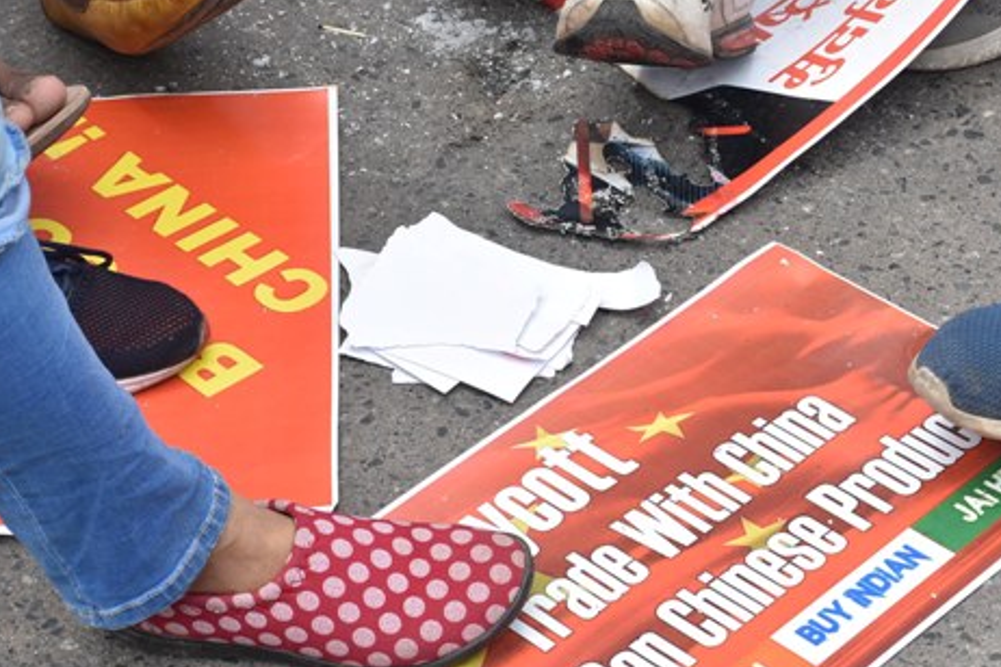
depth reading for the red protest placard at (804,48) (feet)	6.5
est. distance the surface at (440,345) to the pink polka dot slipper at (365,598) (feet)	0.9
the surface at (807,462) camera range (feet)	5.6
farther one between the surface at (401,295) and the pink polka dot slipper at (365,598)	surface at (401,295)
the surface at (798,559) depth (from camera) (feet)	5.4
